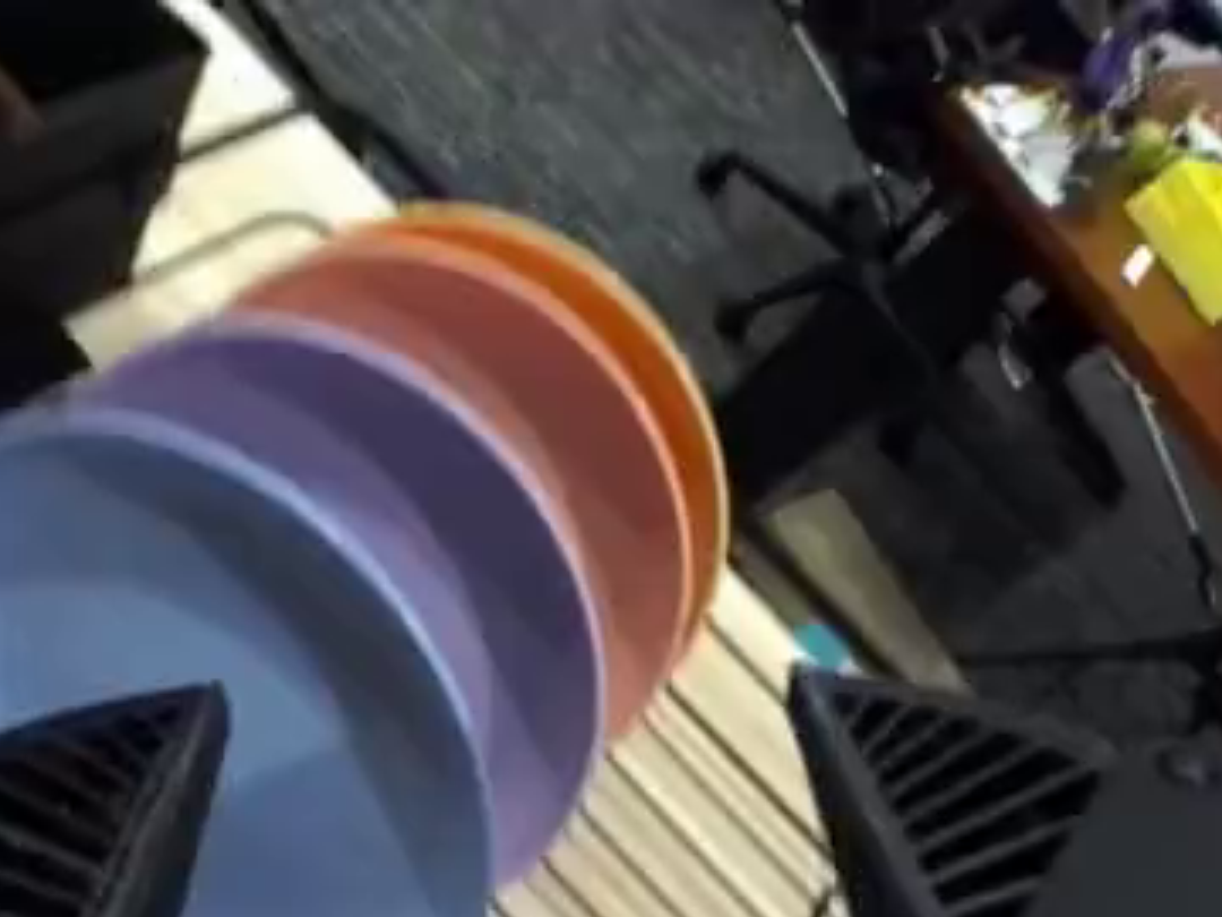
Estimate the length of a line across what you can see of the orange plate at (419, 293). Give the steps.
Actual span: about 14.4 cm
Edge pixels: (346, 238), (681, 626)
Span in the image = sqrt((681 - 346)^2 + (626 - 238)^2) = 513 px
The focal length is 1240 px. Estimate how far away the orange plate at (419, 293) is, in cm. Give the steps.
Depth = focal length * actual span / span in the image = 1240 * 14.4 / 513 = 34.8 cm
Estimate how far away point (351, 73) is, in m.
2.068
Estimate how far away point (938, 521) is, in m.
2.377
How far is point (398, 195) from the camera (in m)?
2.008
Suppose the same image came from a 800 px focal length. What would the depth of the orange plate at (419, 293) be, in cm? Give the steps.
Depth = focal length * actual span / span in the image = 800 * 14.4 / 513 = 22.5 cm
